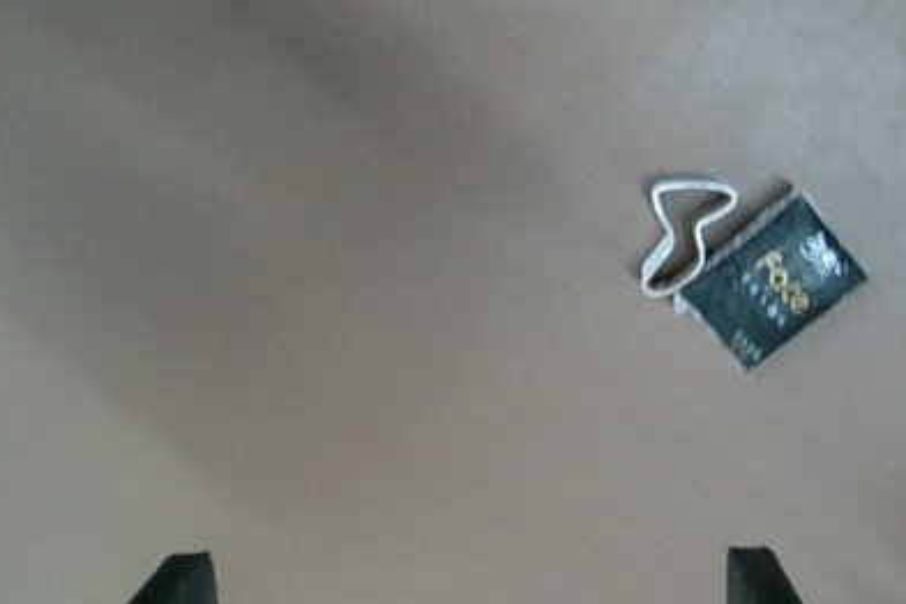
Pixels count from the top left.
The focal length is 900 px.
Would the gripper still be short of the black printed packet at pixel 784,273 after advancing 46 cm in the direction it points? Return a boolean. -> false
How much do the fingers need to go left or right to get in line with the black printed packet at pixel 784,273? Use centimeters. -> 13.0 cm right
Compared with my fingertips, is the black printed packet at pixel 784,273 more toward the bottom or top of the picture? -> top
